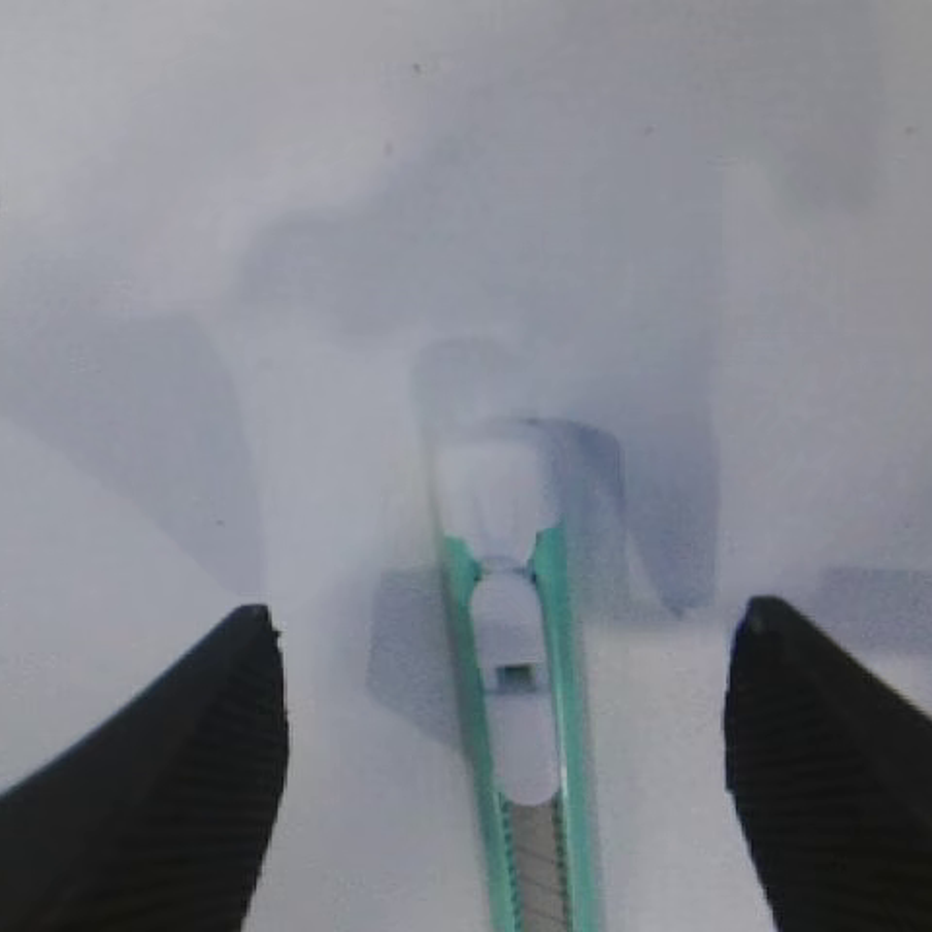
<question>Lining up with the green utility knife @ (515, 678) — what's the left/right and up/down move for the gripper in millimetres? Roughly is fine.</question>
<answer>Just 2 millimetres to the right and 8 millimetres down.</answer>
